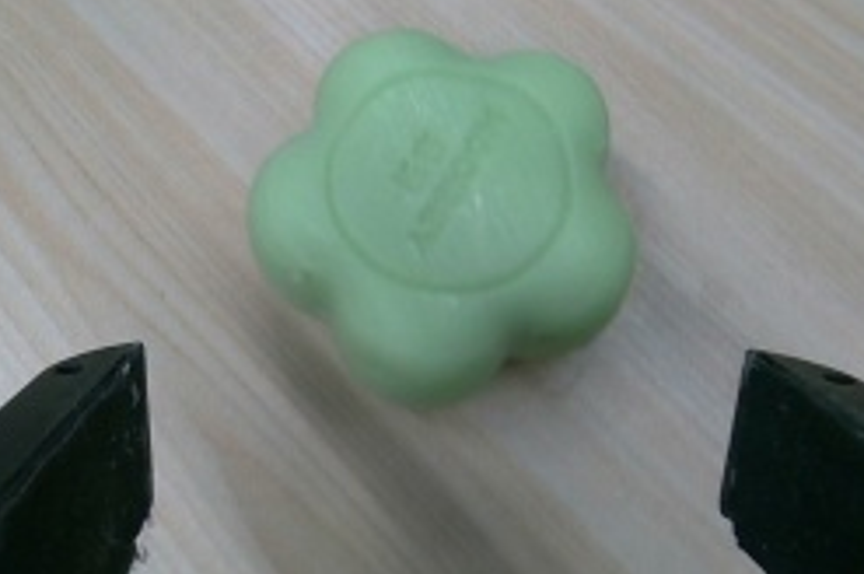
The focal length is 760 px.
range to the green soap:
11.6 cm.
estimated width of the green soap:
6.0 cm.
